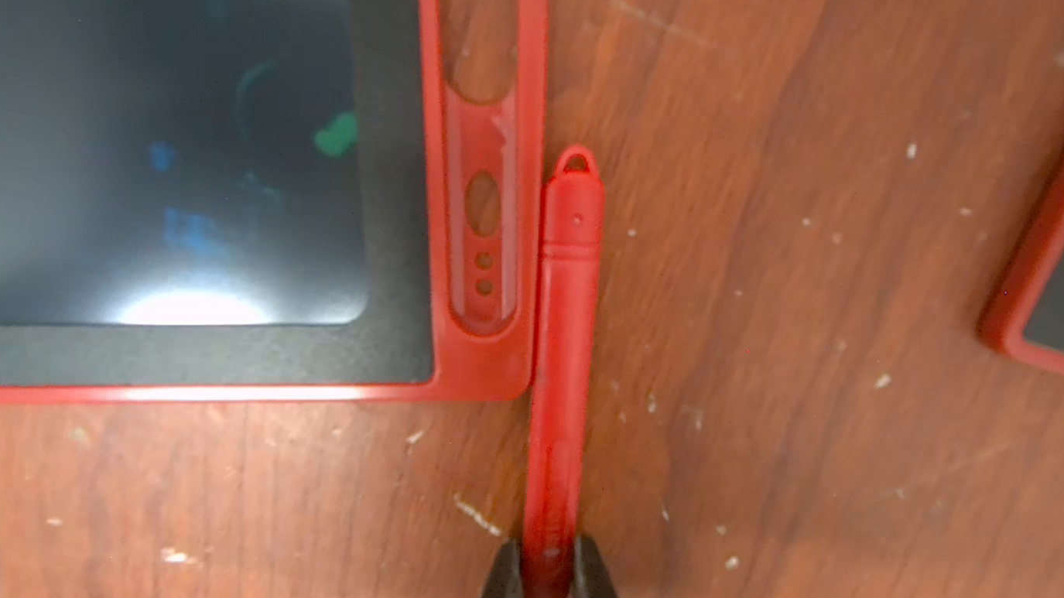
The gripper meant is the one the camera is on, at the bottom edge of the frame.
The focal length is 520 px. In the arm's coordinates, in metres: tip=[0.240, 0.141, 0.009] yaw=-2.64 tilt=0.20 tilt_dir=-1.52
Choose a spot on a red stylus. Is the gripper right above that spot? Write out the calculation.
Red stylus: pixel (573, 191)
Where the gripper would land: (561, 574)
Gap right in the picture ≈ 0.001 m
Gap up in the picture ≈ 0.066 m
Picture right, in the arm's axes = (cos(yaw), sin(yaw)) = (cos(-2.64), sin(-2.64)) = (-0.877, -0.481)
Picture up, in the arm's axes = (-sin(yaw), cos(yaw)) = (0.481, -0.877)
Move = gap right * picture right + gap up * picture up = 0.001 * (-0.877, -0.481) + 0.066 * (0.481, -0.877) = (0.031, -0.058) m
Target = tip + move = (0.240, 0.141) + (0.031, -0.058) = (0.271, 0.083) m
Distance to move = sqrt(0.031^2 + (-0.058)^2) = 0.066 m
Lined up (within 0.02 m)? 0.066 >= 0.02, so no
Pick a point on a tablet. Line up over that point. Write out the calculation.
Tablet: pixel (151, 181)
Where the gripper would land: (561, 574)
Gap right in the picture ≈ -0.057 m
Gap up in the picture ≈ 0.067 m
Picture right, in the arm's axes = (cos(yaw), sin(yaw)) = (cos(-2.64), sin(-2.64)) = (-0.877, -0.481)
Picture up, in the arm's axes = (-sin(yaw), cos(yaw)) = (0.481, -0.877)
Move = gap right * picture right + gap up * picture up = -0.057 * (-0.877, -0.481) + 0.067 * (0.481, -0.877) = (0.082, -0.031) m
Target = tip + move = (0.240, 0.141) + (0.082, -0.031) = (0.322, 0.110) m
Distance to move = sqrt(0.082^2 + (-0.031)^2) = 0.088 m
Lined up before moving (within 0.02 m)? 0.088 >= 0.02, so no
